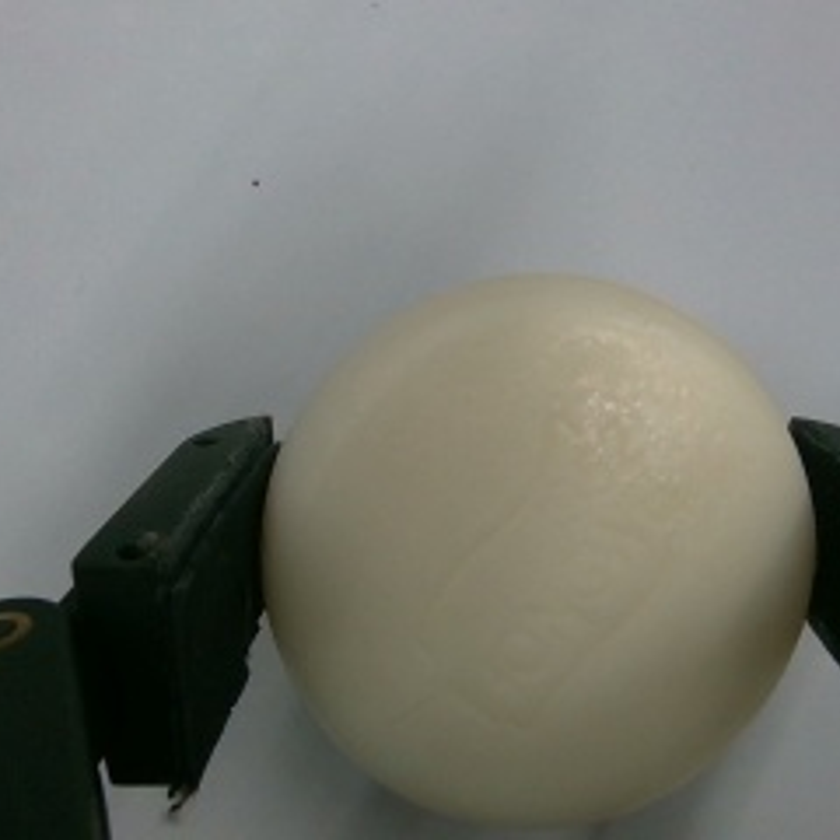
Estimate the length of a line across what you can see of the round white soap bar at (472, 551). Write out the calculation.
Physical size ≈ 6.0 cm
Edge pixels: (264, 551), (810, 551)
Size in the image = 810 - 264 = 546 px
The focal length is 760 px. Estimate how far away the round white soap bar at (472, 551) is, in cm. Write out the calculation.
Distance = focal length · physical size / size in the image = 760 · 6.0 / 546 = 8.4 cm
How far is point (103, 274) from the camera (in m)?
0.143
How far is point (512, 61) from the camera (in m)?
0.152
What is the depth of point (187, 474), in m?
0.081
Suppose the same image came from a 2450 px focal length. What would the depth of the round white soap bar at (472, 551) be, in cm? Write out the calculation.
Distance = focal length · physical size / size in the image = 2450 · 6.0 / 546 = 26.9 cm
